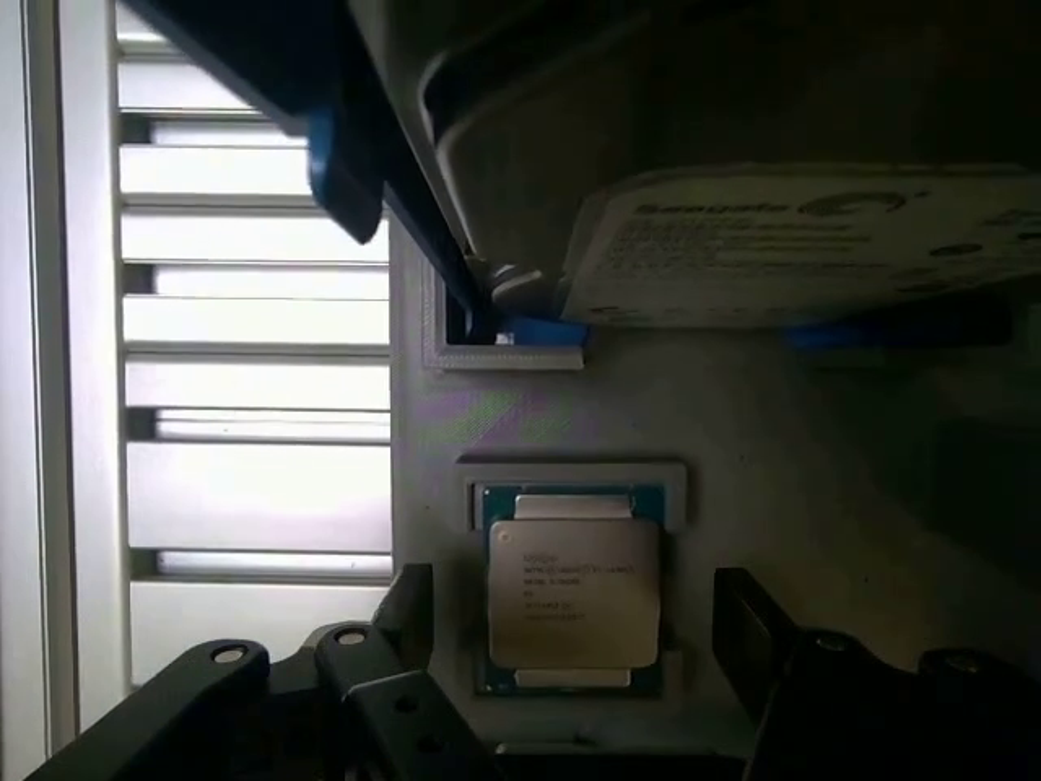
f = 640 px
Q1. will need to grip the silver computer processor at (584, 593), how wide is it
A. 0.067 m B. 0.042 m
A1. B.

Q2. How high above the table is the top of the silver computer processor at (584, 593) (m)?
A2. 0.017 m

